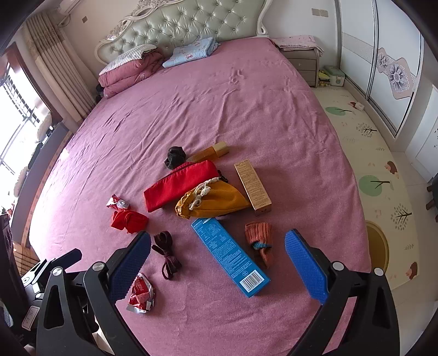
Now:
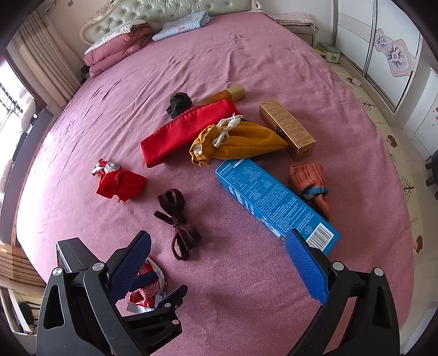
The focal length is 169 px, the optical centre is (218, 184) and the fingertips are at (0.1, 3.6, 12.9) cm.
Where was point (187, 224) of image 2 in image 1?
[172, 257]
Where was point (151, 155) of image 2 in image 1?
[151, 204]
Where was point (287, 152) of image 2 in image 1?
[251, 208]
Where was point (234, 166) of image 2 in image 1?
[203, 223]
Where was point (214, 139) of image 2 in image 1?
[190, 204]
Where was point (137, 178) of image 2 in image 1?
[141, 218]
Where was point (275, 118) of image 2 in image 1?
[243, 181]
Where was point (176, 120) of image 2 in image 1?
[170, 176]
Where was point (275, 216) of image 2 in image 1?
[224, 261]
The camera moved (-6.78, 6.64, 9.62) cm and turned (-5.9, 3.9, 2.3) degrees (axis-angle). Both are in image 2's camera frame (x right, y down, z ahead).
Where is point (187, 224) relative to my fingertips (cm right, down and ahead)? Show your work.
Same point in image 1: (172, 257)
Lens distortion: too large to triangulate
Depth ≈ 23.0 cm
Right of the camera ≈ -4.4 cm
Down from the camera ≈ 5.8 cm
From the fingertips = (right, down, depth) − fingertips = (-4.4, 5.8, 23.0) − (0.1, 3.6, 12.9) = (-4.5, 2.2, 10.1) cm
If I closed now, would that point be between the fingertips? no
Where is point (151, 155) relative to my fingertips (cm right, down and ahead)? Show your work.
Same point in image 1: (151, 204)
Lens distortion: too large to triangulate
Depth ≈ 27.4 cm
Right of the camera ≈ -11.6 cm
Down from the camera ≈ -5.0 cm
From the fingertips = (right, down, depth) − fingertips = (-11.6, -5.0, 27.4) − (0.1, 3.6, 12.9) = (-11.7, -8.6, 14.5) cm
If I closed now, would that point be between the fingertips? no
